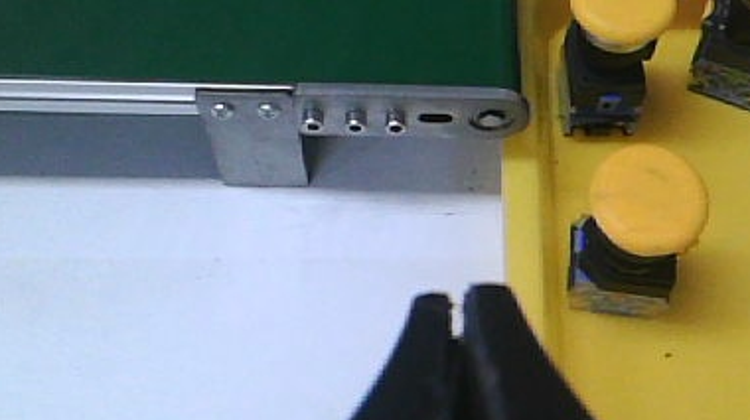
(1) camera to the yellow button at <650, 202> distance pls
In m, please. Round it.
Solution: 0.30
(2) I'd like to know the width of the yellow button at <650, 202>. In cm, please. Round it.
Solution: 4
